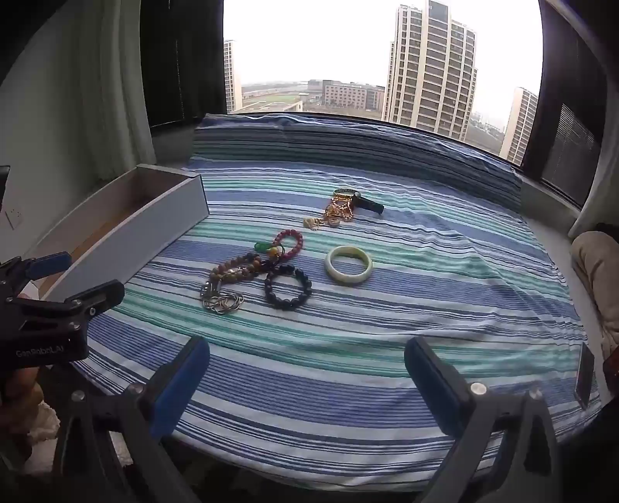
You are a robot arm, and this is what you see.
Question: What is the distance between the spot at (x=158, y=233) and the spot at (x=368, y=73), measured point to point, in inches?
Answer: Approximately 32.6 inches.

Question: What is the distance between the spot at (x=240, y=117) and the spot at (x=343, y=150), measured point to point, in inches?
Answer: Approximately 15.4 inches.

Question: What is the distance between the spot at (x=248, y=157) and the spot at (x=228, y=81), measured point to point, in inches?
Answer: Approximately 15.0 inches.

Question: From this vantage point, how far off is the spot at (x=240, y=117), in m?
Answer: It's roughly 0.699 metres from the lens.

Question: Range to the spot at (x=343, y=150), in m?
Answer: It's roughly 0.663 metres from the lens.

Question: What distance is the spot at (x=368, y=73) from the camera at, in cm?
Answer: The depth is 61.1 centimetres.

